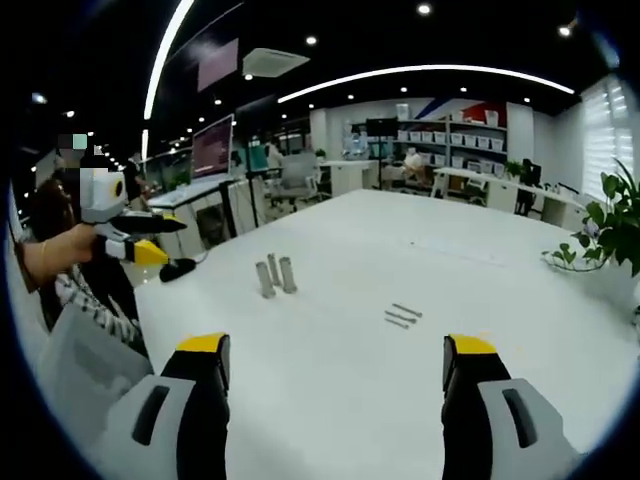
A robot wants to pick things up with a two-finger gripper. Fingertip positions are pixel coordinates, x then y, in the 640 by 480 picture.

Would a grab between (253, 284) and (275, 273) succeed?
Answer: Yes

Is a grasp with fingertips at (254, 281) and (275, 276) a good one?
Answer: Yes

